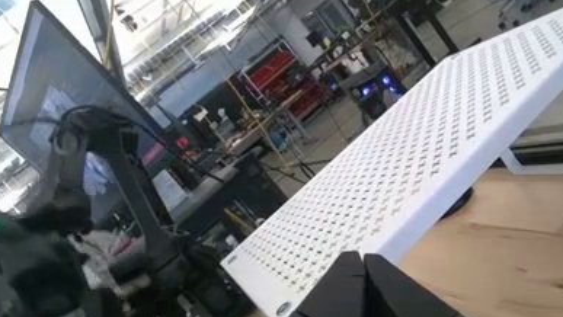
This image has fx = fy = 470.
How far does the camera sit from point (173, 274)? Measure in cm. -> 71.6 centimetres
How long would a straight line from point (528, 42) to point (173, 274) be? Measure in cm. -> 57.3 centimetres
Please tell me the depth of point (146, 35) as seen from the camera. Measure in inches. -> 177.3 inches
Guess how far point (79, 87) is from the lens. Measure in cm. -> 112.0 centimetres
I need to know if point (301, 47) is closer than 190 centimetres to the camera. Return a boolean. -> false
